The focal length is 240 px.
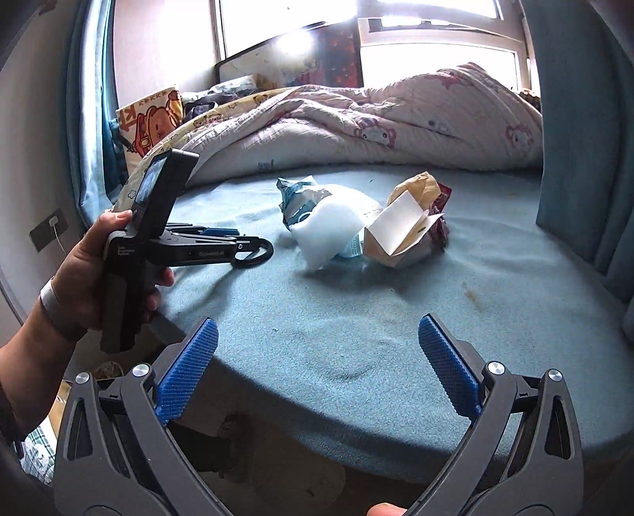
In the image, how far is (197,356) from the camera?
0.087m

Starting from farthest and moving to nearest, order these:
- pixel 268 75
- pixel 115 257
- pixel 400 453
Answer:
1. pixel 268 75
2. pixel 115 257
3. pixel 400 453

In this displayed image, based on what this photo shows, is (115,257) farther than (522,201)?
No

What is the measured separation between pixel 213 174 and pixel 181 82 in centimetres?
72.0

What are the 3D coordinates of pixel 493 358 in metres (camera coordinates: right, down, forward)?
(0.124, 0.075, 0.127)

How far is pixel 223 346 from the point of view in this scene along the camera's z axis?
0.578 feet

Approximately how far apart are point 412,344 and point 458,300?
62 millimetres

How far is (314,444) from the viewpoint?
12.1 centimetres

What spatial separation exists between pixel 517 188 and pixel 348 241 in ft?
1.382

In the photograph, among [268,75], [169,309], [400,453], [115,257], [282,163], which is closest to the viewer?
[400,453]

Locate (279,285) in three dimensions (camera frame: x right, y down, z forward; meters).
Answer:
(-0.037, 0.034, 0.233)

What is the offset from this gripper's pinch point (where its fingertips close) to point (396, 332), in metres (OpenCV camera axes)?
(0.056, 0.023, 0.038)

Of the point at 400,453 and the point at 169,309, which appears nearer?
the point at 400,453

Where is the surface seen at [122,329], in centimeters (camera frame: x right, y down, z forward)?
(-19.3, 7.7, 17.4)

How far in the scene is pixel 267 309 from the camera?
8.19 inches

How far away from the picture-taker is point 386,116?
19.73 inches

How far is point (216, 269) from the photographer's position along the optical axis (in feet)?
0.888

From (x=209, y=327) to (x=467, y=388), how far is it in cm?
11.2

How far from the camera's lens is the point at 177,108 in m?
0.642

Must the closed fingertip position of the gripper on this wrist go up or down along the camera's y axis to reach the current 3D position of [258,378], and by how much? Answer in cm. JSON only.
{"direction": "down", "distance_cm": 5.2}

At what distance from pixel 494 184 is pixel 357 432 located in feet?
1.625

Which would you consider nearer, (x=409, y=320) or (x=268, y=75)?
(x=409, y=320)

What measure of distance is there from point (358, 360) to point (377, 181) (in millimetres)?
376

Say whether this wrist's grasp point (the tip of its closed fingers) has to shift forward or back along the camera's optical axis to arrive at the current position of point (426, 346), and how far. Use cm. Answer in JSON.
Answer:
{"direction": "back", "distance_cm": 2.6}

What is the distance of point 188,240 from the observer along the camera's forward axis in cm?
19.8

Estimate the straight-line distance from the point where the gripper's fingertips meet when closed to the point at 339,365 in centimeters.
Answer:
4.8

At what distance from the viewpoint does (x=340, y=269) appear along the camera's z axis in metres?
0.241
